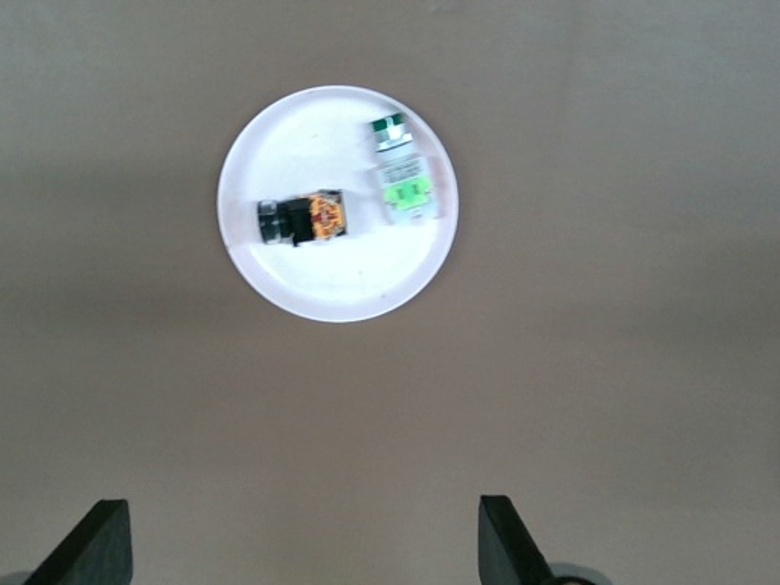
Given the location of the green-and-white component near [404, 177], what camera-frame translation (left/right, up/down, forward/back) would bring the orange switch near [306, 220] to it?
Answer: right by 7cm, up by 3cm, back by 1cm
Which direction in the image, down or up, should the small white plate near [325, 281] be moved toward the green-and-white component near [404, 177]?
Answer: up
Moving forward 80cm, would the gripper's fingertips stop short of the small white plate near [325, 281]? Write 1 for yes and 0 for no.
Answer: 0
